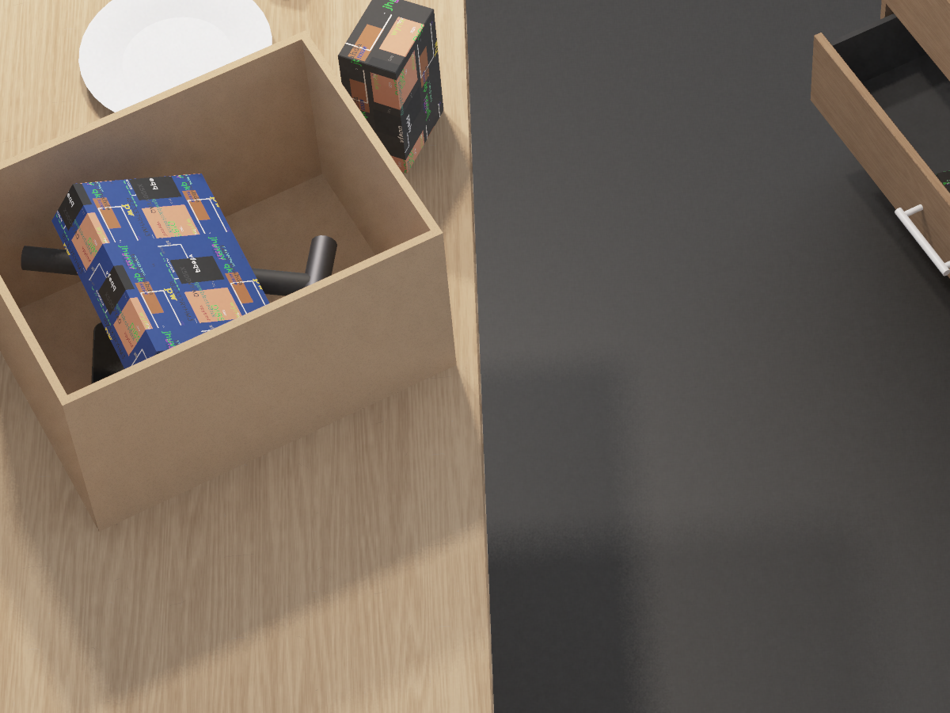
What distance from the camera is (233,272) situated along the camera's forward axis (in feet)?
9.808

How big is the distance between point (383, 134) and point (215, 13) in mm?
299

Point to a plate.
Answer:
(165, 45)

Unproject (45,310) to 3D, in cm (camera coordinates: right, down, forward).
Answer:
(-44.7, -4.7, 316.3)

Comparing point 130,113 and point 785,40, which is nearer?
point 130,113

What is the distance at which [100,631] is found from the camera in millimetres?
2939

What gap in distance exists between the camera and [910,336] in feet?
13.736

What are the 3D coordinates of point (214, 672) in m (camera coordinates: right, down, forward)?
(-0.248, 0.301, 2.906)

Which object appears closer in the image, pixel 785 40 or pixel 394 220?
pixel 394 220

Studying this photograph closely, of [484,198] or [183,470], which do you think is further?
[484,198]

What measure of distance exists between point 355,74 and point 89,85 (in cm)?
34.4

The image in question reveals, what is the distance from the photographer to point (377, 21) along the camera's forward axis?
315.4 centimetres

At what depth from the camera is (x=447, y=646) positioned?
2909 mm

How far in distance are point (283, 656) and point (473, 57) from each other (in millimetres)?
1778

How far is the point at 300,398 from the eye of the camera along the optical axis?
3.006m

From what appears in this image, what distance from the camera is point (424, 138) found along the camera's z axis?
3.263 m

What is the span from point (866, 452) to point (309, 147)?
46.19 inches

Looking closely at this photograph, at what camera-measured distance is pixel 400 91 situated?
314.3 centimetres
